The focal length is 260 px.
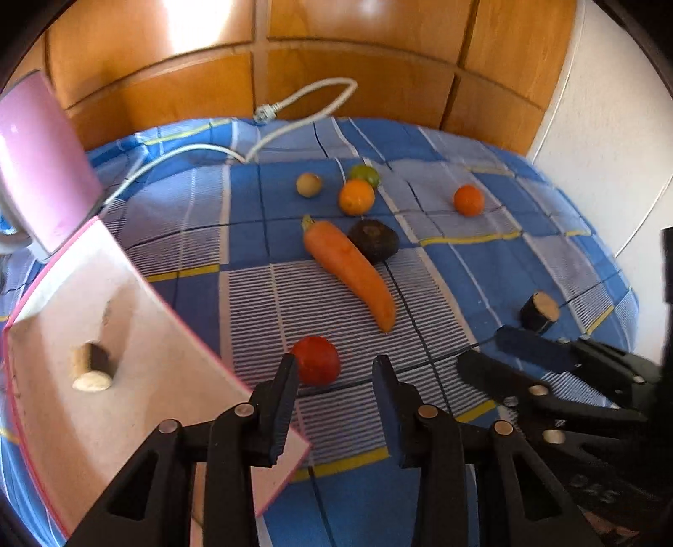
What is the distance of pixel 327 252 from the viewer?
188 millimetres

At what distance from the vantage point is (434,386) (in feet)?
0.506

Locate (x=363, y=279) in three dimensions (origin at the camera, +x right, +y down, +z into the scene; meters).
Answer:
(0.021, -0.010, 0.181)

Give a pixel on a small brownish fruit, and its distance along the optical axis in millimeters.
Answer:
(309, 184), 244 millimeters

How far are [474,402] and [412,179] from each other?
267 millimetres

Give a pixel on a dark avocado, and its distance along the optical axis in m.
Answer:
(373, 241), 0.203 m

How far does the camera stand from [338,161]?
286 mm

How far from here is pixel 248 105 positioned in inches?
12.98

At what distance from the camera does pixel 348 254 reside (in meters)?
0.186

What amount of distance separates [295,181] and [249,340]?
184 millimetres

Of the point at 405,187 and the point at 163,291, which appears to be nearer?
the point at 163,291

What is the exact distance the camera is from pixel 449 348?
0.559ft

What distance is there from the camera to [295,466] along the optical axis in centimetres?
9.3

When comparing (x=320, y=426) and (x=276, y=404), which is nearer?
(x=276, y=404)

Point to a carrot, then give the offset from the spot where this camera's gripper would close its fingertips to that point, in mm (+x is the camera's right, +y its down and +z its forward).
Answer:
(349, 269), offset (11, -51, 53)

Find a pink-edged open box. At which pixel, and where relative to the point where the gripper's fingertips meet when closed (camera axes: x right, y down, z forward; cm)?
(139, 349), offset (-13.8, 0.5, 1.1)

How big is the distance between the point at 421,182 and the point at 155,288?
1.042 ft

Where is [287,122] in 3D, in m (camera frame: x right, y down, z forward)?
(-0.076, -0.279, 0.350)

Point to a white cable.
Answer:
(303,126)

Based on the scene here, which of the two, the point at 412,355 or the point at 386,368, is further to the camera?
the point at 412,355

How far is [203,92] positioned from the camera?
0.918ft

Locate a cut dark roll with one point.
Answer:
(90, 370)

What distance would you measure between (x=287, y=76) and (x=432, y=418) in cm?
47.1
